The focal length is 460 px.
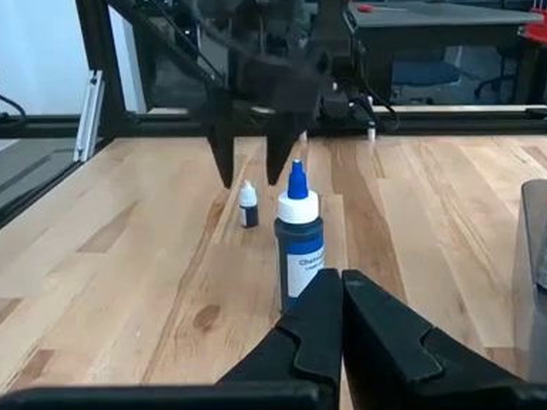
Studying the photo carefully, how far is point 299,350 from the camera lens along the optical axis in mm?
65

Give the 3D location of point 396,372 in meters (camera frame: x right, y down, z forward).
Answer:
(0.017, 0.023, 0.061)

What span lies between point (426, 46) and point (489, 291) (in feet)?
2.62

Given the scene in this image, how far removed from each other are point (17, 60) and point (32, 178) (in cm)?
319.0

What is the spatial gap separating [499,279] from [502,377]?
360mm

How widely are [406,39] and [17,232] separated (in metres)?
0.86

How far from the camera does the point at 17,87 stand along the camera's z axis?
10.877 ft

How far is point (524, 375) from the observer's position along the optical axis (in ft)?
0.93

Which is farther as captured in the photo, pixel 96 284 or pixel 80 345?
pixel 96 284

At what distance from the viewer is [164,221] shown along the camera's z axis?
49.9 centimetres

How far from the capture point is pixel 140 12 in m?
0.69

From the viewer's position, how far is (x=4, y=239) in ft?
1.57

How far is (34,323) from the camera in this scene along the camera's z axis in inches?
14.00

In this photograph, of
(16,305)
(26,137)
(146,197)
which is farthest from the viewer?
(26,137)

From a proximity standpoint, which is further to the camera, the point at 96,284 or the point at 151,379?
the point at 96,284

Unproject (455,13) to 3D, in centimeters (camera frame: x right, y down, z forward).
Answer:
(46.0, -48.4, 114.2)

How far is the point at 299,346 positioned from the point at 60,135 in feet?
2.68

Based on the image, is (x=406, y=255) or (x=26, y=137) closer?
(x=406, y=255)

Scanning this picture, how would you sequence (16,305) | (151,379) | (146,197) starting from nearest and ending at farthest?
(151,379), (16,305), (146,197)

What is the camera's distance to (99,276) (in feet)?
1.34

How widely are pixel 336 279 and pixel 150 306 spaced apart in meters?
0.30

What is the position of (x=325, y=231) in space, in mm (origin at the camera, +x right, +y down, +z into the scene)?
(53, 27, 462)

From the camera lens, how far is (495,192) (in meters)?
0.53
